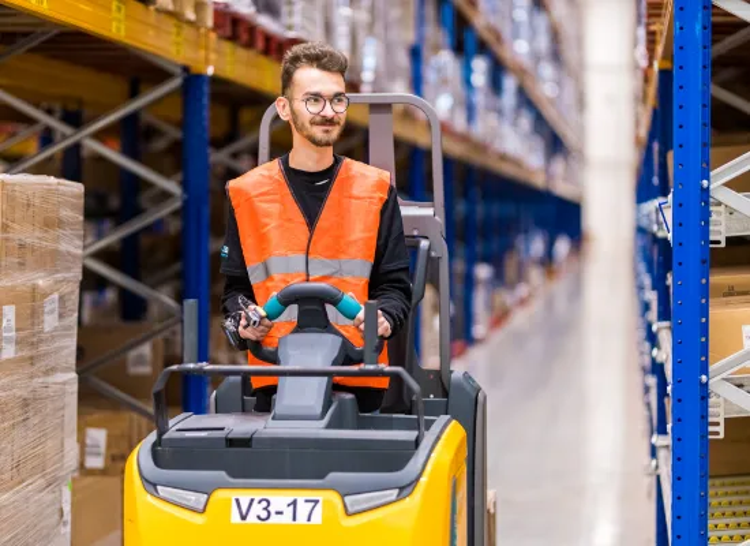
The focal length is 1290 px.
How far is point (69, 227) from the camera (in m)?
4.191
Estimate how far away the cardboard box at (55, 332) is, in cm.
405.5
